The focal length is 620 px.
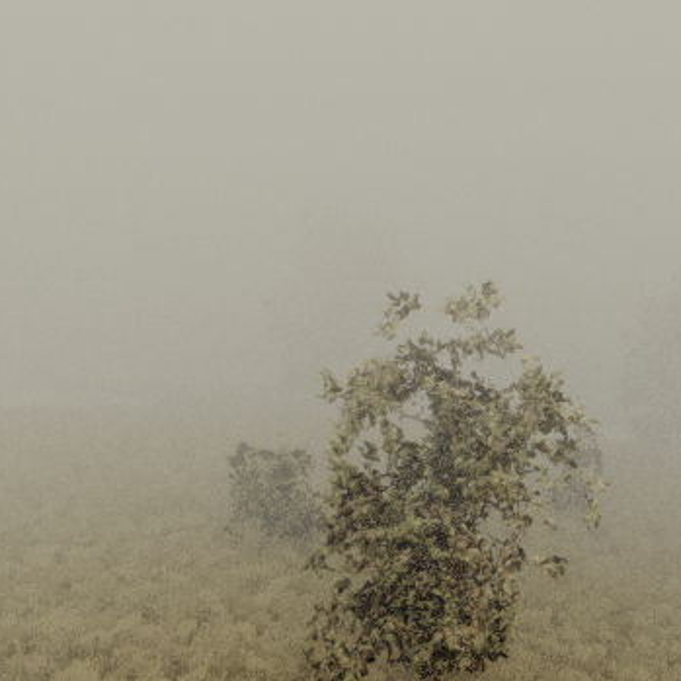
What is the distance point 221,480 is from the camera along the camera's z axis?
25361 mm

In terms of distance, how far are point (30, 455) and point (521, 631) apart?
20.6 meters

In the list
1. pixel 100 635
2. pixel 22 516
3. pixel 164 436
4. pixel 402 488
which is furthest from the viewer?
pixel 164 436

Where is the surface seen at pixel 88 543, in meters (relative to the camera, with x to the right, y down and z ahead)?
(-6.43, 5.37, 17.68)

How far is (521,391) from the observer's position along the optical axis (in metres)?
7.77

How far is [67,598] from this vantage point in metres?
14.5

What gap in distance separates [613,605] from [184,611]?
9979mm

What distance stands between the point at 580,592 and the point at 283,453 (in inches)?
354

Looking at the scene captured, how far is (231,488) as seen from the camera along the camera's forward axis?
703 inches

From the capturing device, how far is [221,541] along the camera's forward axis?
17.9 metres

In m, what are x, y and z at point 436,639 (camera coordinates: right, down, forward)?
(1.37, 4.13, 8.56)

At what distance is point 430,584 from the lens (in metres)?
9.21

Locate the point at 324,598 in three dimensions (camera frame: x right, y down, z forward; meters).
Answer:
(-0.24, 5.97, 14.72)

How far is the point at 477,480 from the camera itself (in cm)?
772

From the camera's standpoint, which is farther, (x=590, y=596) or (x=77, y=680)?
(x=590, y=596)

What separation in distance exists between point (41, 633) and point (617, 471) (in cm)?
3133

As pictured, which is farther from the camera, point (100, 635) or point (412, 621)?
point (100, 635)

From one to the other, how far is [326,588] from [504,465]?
7222 mm

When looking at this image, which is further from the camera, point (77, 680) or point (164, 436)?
point (164, 436)

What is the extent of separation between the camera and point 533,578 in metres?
16.3

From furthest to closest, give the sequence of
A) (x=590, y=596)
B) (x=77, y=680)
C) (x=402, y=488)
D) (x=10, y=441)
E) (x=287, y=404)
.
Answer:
(x=287, y=404) → (x=10, y=441) → (x=590, y=596) → (x=77, y=680) → (x=402, y=488)
